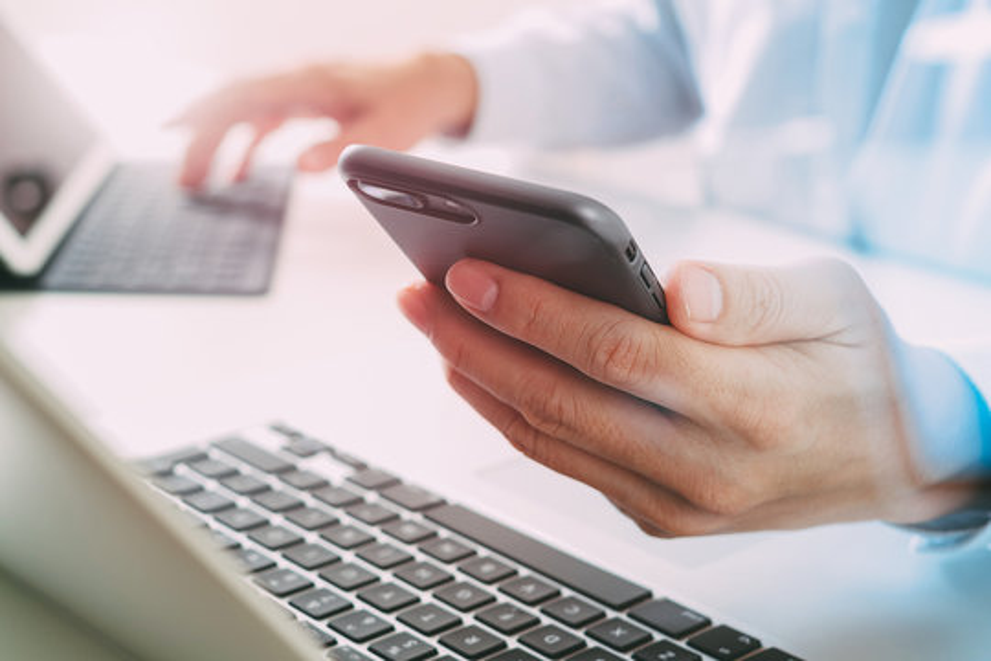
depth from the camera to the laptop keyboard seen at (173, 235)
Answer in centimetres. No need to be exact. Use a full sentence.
Looking through the camera, the laptop keyboard seen at (173, 235) is about 101 cm away.

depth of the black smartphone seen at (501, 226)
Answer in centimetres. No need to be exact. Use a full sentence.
Looking through the camera, the black smartphone seen at (501, 226) is about 53 cm away.

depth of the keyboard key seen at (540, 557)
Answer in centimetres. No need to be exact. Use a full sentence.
Looking through the camera, the keyboard key seen at (540, 557) is about 62 cm away.

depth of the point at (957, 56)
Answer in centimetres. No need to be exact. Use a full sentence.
Looking through the camera, the point at (957, 56) is about 93 cm away.

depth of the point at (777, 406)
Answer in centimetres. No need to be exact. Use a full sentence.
Looking through the camera, the point at (777, 406) is about 57 cm away.

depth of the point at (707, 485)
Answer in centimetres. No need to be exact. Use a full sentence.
Looking through the camera, the point at (707, 485) is about 59 cm away.

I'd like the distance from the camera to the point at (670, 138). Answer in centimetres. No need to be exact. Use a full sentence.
The camera's distance to the point at (670, 138) comes out to 134 cm.

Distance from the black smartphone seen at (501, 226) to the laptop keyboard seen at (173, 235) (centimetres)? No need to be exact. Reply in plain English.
Straight-line distance, the laptop keyboard seen at (173, 235) to the black smartphone seen at (501, 226): 51 cm.

